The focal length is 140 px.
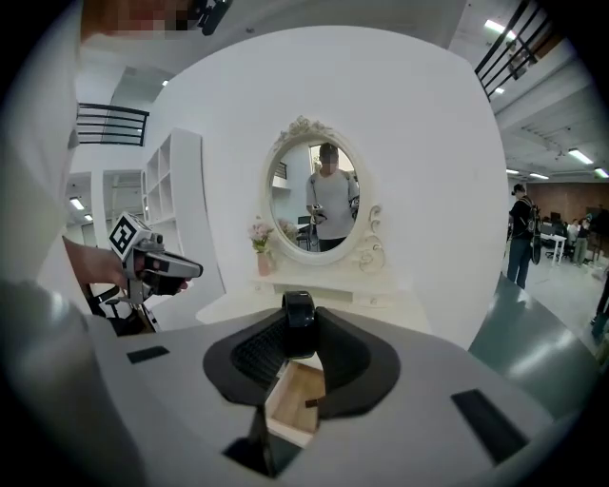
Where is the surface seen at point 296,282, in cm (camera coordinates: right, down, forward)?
(-4.7, 19.6, 64.5)

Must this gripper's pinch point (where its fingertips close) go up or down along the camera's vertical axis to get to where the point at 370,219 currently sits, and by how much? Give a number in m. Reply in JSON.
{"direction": "up", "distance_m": 0.141}

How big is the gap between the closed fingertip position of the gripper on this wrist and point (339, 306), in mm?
543

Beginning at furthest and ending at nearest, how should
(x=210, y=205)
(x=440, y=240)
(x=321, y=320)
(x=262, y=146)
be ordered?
(x=210, y=205) → (x=262, y=146) → (x=440, y=240) → (x=321, y=320)

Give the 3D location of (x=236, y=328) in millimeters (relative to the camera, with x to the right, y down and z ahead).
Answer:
(-39, 49, 68)

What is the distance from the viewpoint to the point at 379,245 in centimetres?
57.5

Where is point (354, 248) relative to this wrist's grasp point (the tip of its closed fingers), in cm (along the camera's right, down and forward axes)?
(21.9, -1.6, 51.2)

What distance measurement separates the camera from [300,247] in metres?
0.756

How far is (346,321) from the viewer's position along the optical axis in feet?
0.265

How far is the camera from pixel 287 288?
746 mm

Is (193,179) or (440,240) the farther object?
(193,179)

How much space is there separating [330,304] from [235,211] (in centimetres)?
76.2

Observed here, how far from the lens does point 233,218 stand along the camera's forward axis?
861 mm

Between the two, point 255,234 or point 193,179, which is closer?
point 255,234

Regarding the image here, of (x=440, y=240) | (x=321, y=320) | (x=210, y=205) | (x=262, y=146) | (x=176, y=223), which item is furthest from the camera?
(x=210, y=205)

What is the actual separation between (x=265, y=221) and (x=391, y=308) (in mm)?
719

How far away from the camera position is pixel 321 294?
67.9cm

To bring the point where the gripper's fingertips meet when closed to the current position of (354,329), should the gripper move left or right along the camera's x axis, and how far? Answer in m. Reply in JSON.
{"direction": "right", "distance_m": 0.033}

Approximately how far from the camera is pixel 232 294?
0.726m

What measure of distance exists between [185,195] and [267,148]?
0.671 meters

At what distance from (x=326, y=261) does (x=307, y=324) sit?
59.6 centimetres

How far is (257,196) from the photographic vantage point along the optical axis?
751 mm

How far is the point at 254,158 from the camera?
27.65 inches

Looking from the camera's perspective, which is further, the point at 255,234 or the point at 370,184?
the point at 255,234

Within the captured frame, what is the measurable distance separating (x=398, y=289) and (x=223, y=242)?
1120 millimetres

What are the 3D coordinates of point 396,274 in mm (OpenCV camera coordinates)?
(403, 153, 578)

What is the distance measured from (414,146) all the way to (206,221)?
1.329m
